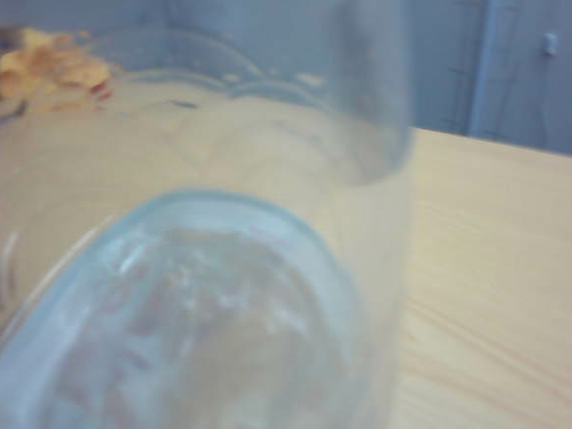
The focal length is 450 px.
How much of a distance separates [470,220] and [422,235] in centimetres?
5.5

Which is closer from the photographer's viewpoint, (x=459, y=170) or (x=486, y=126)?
(x=459, y=170)

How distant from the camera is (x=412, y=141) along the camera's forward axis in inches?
23.35

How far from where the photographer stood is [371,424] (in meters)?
0.243

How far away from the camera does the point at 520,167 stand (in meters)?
0.514

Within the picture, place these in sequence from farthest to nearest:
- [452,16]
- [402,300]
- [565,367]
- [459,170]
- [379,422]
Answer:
1. [452,16]
2. [459,170]
3. [402,300]
4. [565,367]
5. [379,422]

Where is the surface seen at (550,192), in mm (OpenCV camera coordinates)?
(269, -22, 460)

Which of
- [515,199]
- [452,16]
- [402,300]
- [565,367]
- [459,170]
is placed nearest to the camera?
[565,367]

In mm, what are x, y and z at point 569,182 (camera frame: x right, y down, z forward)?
(299, -33, 478)

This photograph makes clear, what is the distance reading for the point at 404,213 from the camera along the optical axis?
0.434 m

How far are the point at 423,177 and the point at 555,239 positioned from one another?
0.151 m

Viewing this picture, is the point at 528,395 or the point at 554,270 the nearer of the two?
the point at 528,395

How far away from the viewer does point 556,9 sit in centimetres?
143.0

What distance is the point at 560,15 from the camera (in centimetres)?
143.0

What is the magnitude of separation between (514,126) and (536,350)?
1566 mm

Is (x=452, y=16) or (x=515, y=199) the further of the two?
(x=452, y=16)

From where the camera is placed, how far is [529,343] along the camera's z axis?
0.289 metres

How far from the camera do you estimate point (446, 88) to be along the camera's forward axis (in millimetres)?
1729

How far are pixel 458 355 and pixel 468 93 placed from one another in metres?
1.615

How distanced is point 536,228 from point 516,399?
0.201m

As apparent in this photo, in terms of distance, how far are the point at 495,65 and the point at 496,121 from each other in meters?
0.199

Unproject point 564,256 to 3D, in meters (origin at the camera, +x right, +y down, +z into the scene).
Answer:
(0.227, 0.034, 0.368)

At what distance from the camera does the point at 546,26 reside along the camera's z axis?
1463 mm
